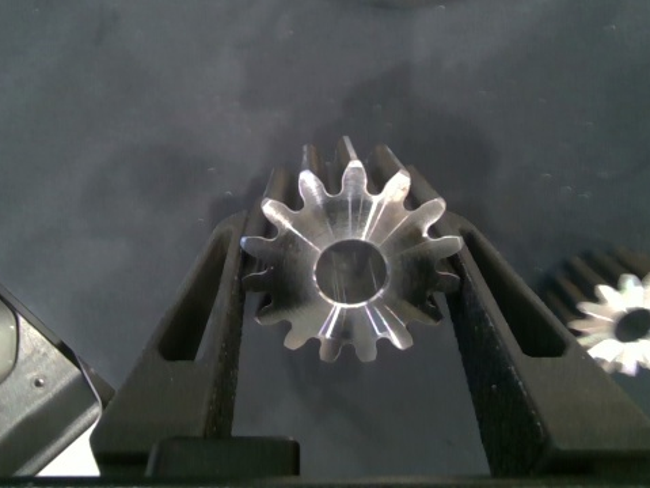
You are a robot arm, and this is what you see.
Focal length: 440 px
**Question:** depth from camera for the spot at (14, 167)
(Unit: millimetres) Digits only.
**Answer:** 175

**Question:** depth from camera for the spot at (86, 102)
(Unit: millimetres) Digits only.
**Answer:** 164

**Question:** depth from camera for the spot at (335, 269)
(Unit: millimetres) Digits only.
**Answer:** 99

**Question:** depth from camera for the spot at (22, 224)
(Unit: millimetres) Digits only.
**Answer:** 185

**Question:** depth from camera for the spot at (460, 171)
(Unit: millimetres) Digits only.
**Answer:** 167

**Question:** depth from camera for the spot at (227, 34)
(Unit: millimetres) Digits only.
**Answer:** 153

